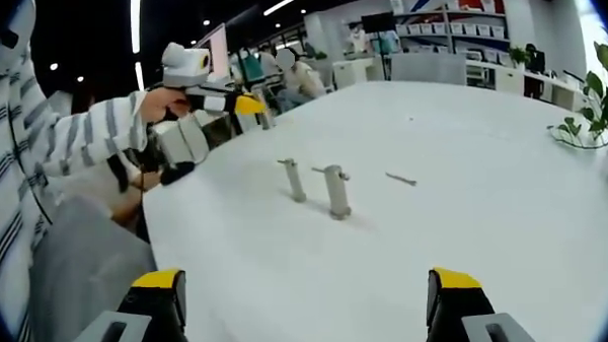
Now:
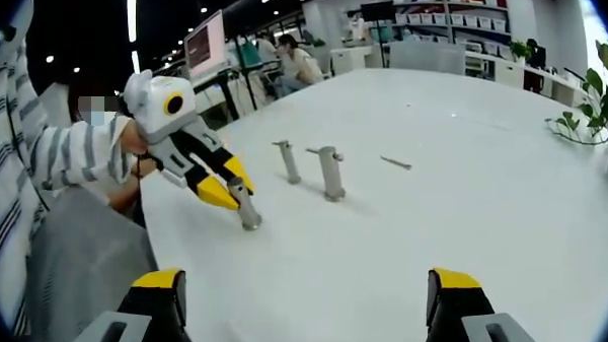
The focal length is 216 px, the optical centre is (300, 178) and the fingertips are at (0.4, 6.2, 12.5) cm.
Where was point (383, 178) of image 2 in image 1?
[388, 194]
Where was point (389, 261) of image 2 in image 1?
[394, 277]
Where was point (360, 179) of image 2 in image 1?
[365, 195]
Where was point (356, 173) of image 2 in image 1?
[361, 189]
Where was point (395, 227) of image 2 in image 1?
[401, 244]
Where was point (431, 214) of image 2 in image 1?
[436, 229]
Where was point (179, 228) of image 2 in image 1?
[183, 241]
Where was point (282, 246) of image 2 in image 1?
[286, 262]
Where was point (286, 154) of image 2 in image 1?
[291, 173]
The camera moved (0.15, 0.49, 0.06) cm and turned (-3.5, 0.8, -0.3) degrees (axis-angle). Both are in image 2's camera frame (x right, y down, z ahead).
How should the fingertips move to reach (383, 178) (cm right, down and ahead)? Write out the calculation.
In image 1: (388, 194)
Lens distortion: small
Corrected for the turn = (388, 194) rotated by (3.5, -0.8, 0.3) degrees = (384, 181)
Parallax in y = 181 - 178 = 3 px, too small to triangulate
Depth ≈ 26.7 cm
Right of the camera ≈ 10.9 cm
Down from the camera ≈ 0.0 cm
From the fingertips = (right, down, depth) - fingertips = (10.9, 0.0, 26.7) - (0.4, 6.2, 12.5) = (10.5, -6.2, 14.2) cm
Would the fingertips close on that exact spot? no
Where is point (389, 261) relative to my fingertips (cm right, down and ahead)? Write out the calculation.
In image 1: (394, 277)
Lens distortion: too large to triangulate
Depth ≈ 17.1 cm
Right of the camera ≈ 8.0 cm
Down from the camera ≈ 7.4 cm
From the fingertips = (right, down, depth) - fingertips = (8.0, 7.4, 17.1) - (0.4, 6.2, 12.5) = (7.6, 1.2, 4.6) cm
Would the fingertips close on that exact spot? no
